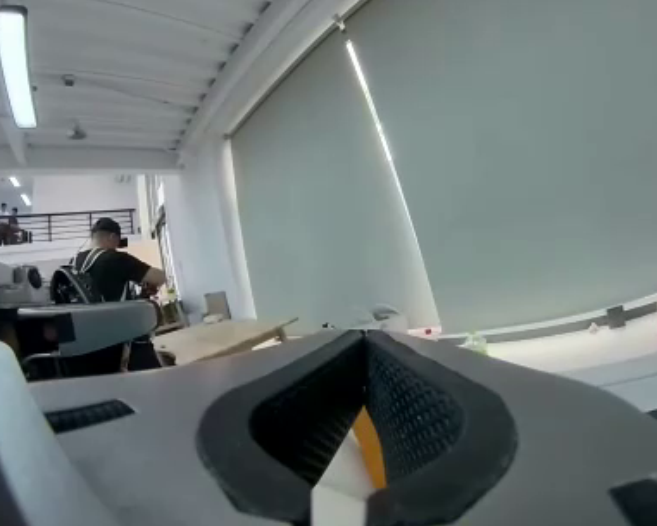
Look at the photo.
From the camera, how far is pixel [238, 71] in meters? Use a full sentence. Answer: Looking through the camera, pixel [238, 71] is about 1.79 metres away.
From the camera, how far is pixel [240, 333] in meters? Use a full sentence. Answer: Looking through the camera, pixel [240, 333] is about 1.75 metres away.
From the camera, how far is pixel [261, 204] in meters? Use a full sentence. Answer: Looking through the camera, pixel [261, 204] is about 2.32 metres away.
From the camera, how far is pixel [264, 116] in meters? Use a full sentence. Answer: Looking through the camera, pixel [264, 116] is about 2.05 metres away.
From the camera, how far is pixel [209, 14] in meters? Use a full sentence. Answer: Looking through the camera, pixel [209, 14] is about 1.30 metres away.
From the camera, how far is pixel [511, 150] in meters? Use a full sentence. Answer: Looking through the camera, pixel [511, 150] is about 0.87 metres away.
